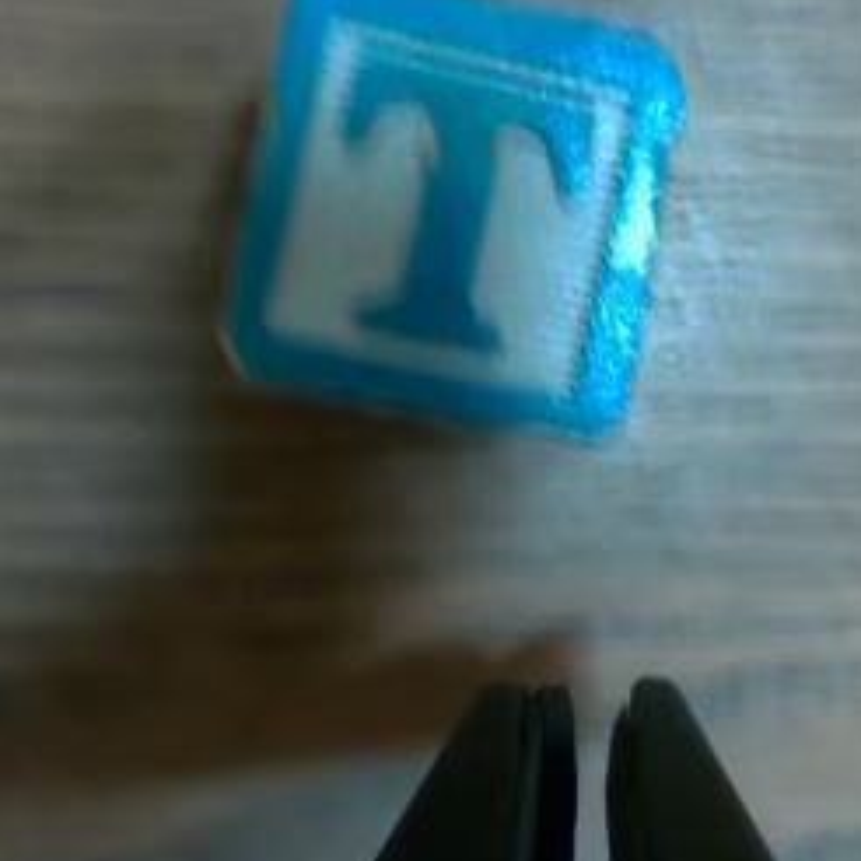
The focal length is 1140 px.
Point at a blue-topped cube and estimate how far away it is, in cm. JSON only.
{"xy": [470, 113], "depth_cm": 8.2}
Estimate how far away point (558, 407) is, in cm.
8.3
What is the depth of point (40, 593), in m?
0.107
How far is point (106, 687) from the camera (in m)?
0.108
